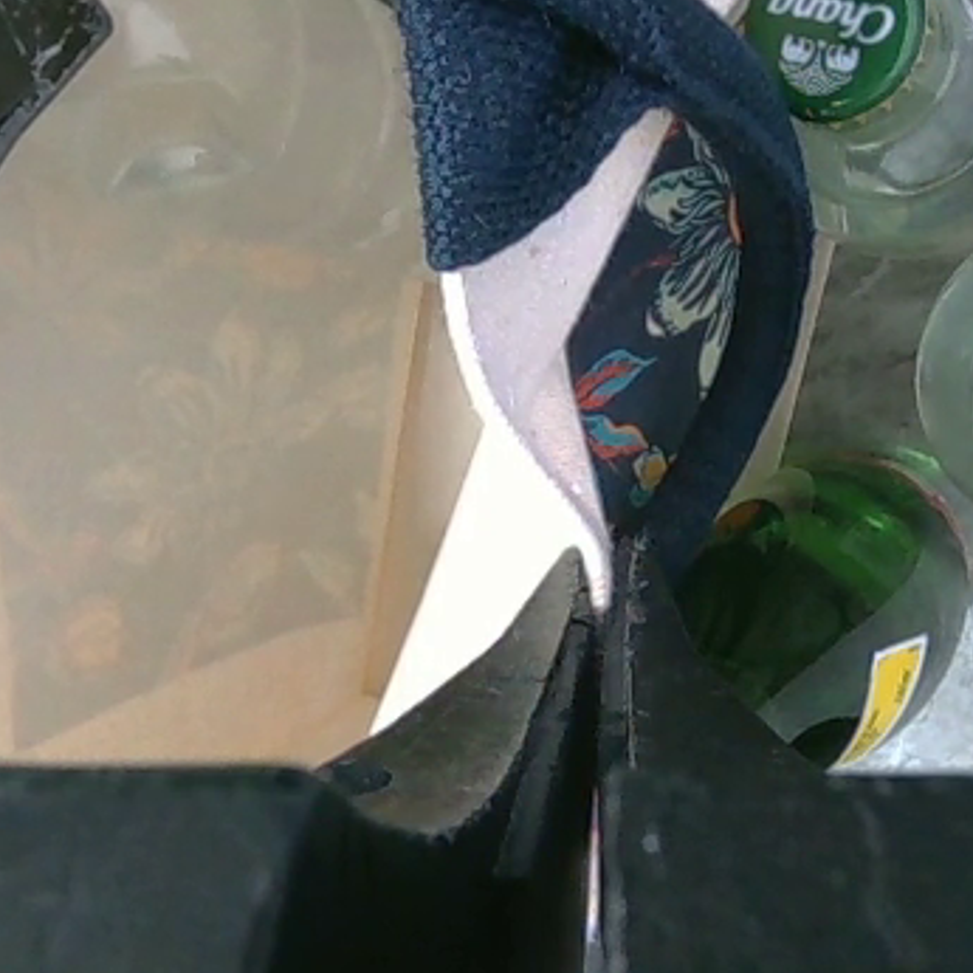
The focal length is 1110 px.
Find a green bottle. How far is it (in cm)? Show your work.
Location: (824, 599)
Opposite edges: (753, 492), (934, 685)
Size in the image = sqrt((934 - 753)^2 + (685 - 492)^2) = 265 px
Physical size ≈ 6.2 cm
Depth = focal length * physical size / size in the image = 1110 * 6.2 / 265 = 26.0 cm
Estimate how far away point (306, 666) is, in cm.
38.0
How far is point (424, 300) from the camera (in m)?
0.38
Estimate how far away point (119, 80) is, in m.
0.26
